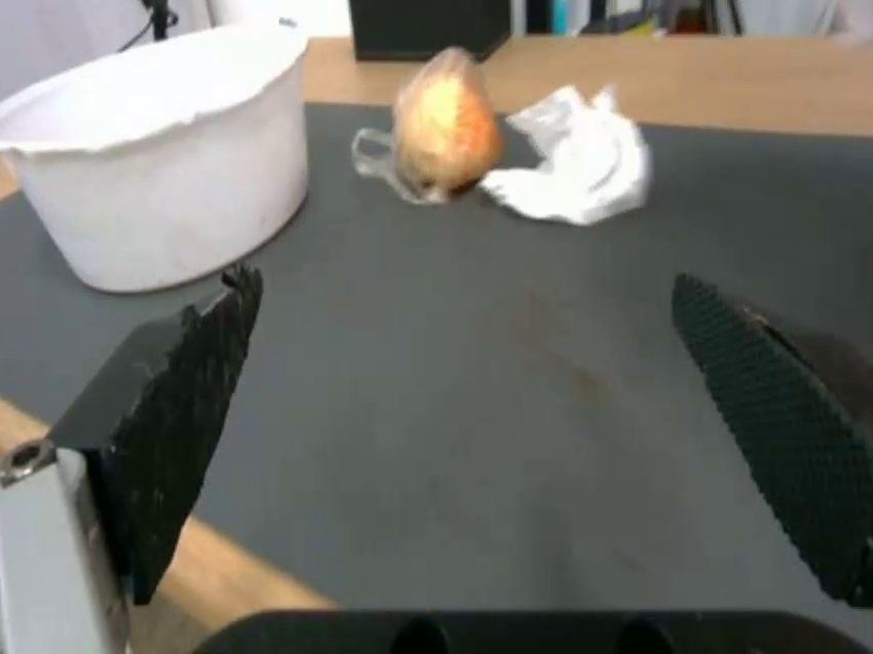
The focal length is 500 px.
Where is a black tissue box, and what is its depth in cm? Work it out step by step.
Pixel: (414, 7)
Edge pixels: (350, 9), (509, 0)
Span in pixels = √((509 − 350)² + (9 − 0)²) = 159 px
Real span ≈ 22.5 cm
Depth = focal length × real span ÷ span in pixels = 500 × 22.5 ÷ 159 = 70.8 cm
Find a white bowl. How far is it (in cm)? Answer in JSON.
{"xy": [158, 155], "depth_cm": 30.0}
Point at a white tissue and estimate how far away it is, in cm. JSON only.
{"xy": [590, 178], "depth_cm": 35.4}
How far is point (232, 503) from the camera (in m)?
0.222
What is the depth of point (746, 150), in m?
0.392
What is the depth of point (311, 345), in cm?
29.2
